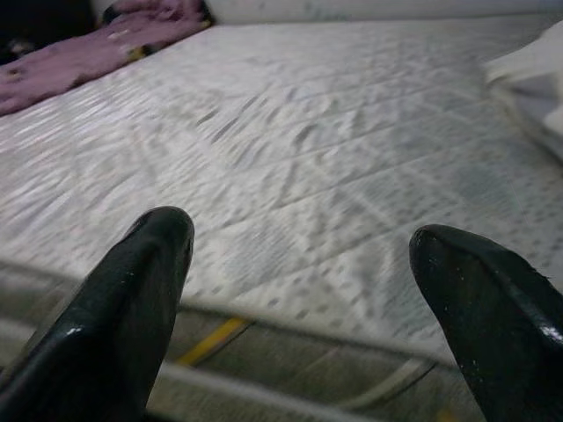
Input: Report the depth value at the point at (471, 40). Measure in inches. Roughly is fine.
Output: It's roughly 38 inches from the lens.
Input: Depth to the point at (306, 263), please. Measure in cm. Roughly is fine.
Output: Around 34 centimeters.
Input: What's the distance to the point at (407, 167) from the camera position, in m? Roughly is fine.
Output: 0.47 meters from the camera.
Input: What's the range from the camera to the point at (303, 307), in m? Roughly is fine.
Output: 0.30 meters, roughly.
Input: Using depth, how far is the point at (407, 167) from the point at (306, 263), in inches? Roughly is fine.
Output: They're about 9 inches apart.
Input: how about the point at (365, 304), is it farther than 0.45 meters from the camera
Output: no
